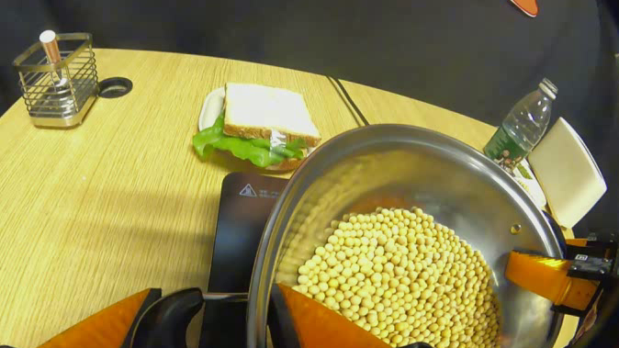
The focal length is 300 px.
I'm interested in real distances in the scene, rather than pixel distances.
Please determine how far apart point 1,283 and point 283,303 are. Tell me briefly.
Just about 10.8in.
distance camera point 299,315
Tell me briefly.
4.5in from the camera.
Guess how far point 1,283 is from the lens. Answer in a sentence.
Its depth is about 5.6in.
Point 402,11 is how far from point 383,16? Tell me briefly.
Somewhere around 1.7in.
